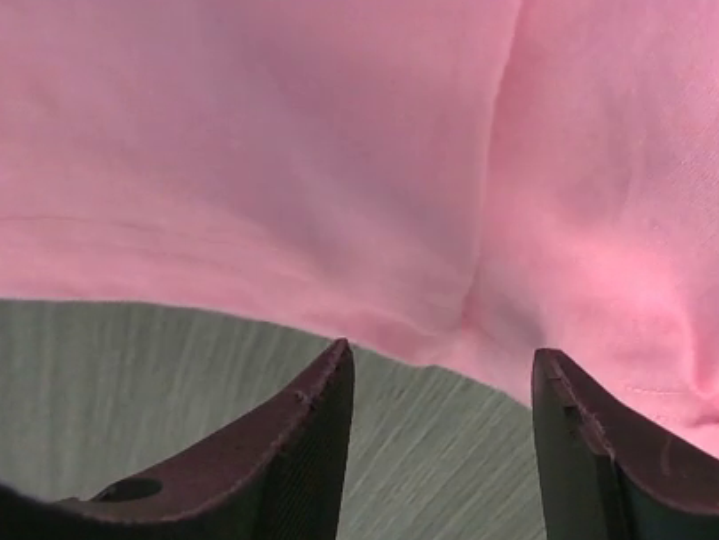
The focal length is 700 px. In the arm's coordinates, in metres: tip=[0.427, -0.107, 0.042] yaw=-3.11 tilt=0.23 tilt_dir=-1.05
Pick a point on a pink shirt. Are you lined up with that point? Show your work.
Pink shirt: at (604, 107)
Where the gripper would land: (460, 275)
Offset right in the picture ~ 0.029 m
Offset up in the picture ~ 0.047 m
Picture right, in the arm's axes = (cos(yaw), sin(yaw)) = (cos(-3.11), sin(-3.11)) = (-1.000, -0.032)
Picture up, in the arm's axes = (-sin(yaw), cos(yaw)) = (0.032, -1.000)
Move = offset right * picture right + offset up * picture up = 0.029 * (-1.000, -0.032) + 0.047 * (0.032, -1.000) = (-0.027, -0.048) m
Target = tip + move = (0.427, -0.107) + (-0.027, -0.048) = (0.400, -0.155) m
Length of the move = sqrt((-0.027)**2 + (-0.048)**2) = 0.055 m
Lined up (within 0.02 m)? 0.055 >= 0.02, so no
